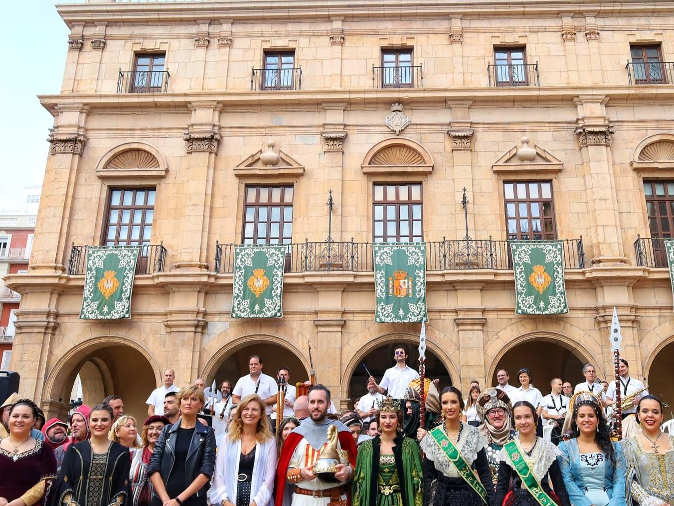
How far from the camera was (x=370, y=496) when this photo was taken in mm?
4888

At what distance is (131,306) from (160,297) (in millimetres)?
681

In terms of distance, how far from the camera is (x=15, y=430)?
516cm

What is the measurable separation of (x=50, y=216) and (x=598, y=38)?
1478cm

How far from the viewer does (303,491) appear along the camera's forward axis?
520 centimetres

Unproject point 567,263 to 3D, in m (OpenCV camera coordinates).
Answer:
(5.44, 0.25, 14.27)

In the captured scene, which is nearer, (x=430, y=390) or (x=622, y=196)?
(x=430, y=390)

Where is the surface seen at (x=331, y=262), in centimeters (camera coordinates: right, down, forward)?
(-12, 22, 1465)

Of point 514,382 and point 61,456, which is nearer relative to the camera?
point 61,456

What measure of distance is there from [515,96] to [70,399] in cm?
1422

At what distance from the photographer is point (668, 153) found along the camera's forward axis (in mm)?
15087

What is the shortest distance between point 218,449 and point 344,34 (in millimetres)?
13681

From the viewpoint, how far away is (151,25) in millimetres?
17370

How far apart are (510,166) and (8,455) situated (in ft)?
41.5

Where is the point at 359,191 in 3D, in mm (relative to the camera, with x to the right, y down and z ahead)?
(574, -1513, 15332)

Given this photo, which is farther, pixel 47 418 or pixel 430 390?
pixel 47 418

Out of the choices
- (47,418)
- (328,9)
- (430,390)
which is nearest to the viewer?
(430,390)

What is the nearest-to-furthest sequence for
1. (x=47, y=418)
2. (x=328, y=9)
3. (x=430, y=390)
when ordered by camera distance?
(x=430, y=390), (x=47, y=418), (x=328, y=9)

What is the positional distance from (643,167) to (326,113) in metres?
8.09

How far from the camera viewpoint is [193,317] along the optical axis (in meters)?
14.4

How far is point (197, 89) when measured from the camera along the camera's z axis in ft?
54.3

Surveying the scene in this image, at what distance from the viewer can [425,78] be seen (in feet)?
53.2

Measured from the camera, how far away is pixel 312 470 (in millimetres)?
5089
